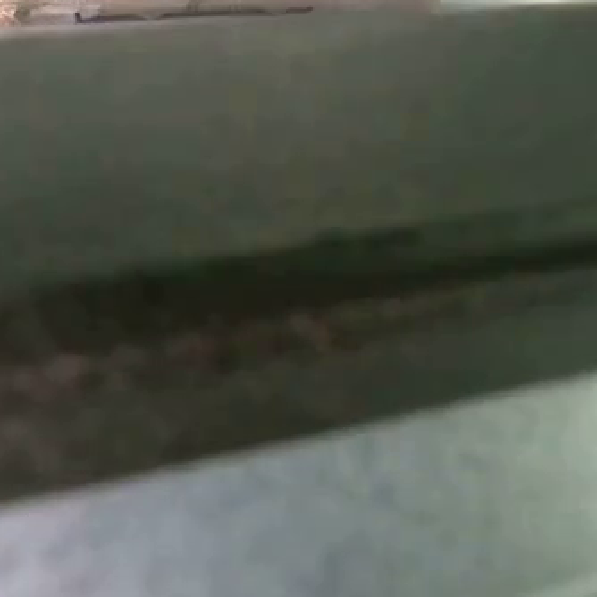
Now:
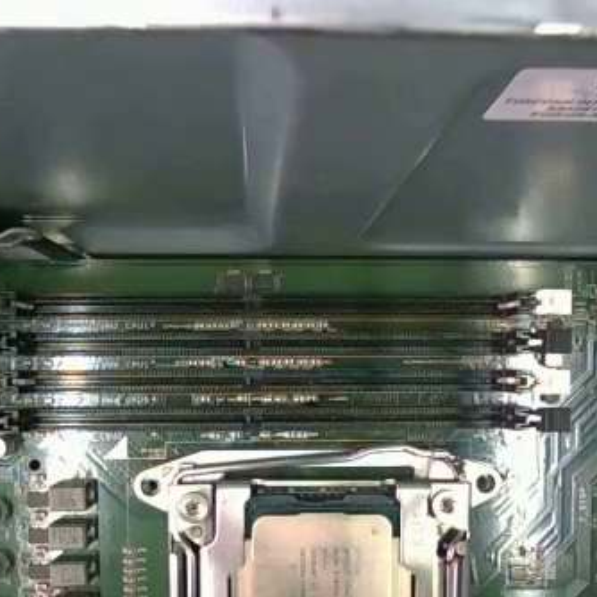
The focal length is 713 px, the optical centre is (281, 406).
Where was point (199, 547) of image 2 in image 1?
out of view
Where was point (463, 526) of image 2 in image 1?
out of view
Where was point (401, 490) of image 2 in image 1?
out of view
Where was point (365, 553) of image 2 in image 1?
out of view
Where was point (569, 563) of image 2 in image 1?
out of view
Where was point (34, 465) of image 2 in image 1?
out of view
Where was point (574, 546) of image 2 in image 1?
out of view
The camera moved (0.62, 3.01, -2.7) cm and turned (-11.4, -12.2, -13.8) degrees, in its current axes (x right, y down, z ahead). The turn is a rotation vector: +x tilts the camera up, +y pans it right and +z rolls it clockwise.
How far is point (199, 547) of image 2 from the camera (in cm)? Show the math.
Match in image 1: out of view, so can't triangulate
Depth by eye ~ 19.6 cm
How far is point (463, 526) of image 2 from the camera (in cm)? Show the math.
Match in image 1: out of view, so can't triangulate
Depth by eye ~ 19.6 cm
